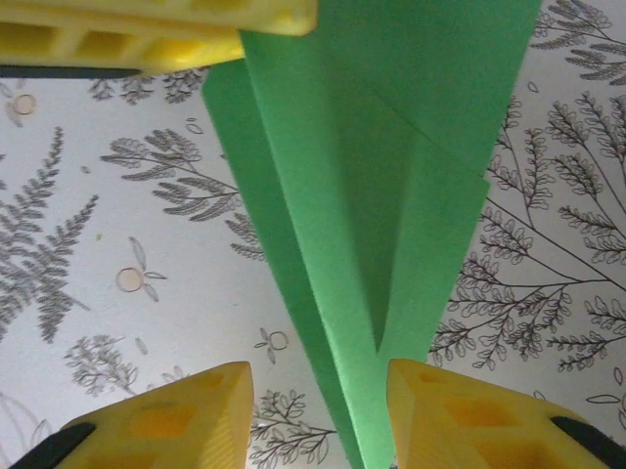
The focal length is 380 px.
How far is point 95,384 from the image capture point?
120mm

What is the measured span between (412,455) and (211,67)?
0.126m

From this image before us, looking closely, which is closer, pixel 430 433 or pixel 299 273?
pixel 430 433

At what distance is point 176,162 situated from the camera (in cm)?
12.7

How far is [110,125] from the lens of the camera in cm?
13.0

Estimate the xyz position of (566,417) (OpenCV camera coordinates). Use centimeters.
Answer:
(4.2, 3.1, 6.3)

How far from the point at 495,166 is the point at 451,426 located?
0.290 feet

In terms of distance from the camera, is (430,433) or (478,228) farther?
(478,228)

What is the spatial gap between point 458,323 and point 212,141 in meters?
0.098

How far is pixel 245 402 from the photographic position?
0.086m

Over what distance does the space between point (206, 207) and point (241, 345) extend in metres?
0.046

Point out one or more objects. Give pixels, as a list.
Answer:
- green paper plane (362,216)

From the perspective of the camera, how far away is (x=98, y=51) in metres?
0.061

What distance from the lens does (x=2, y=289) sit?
0.125m

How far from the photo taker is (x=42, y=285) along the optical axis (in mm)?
125

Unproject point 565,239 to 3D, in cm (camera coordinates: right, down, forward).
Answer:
(7.8, 0.2, 11.8)

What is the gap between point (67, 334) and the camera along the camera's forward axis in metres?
0.122

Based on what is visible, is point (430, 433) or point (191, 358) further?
point (191, 358)
